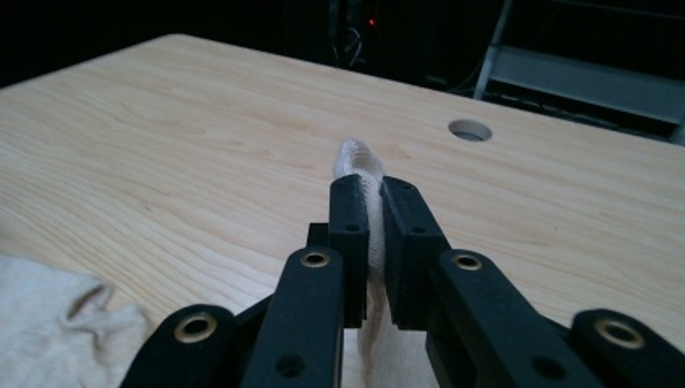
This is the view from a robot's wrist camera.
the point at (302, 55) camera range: 1.492 metres.
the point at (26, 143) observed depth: 0.354 metres.
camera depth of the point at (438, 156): 0.360 metres.
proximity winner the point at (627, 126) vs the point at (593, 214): The point at (593, 214).
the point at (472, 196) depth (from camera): 0.313 metres.
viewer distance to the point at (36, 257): 0.246 metres.
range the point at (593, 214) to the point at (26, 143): 0.545 metres.
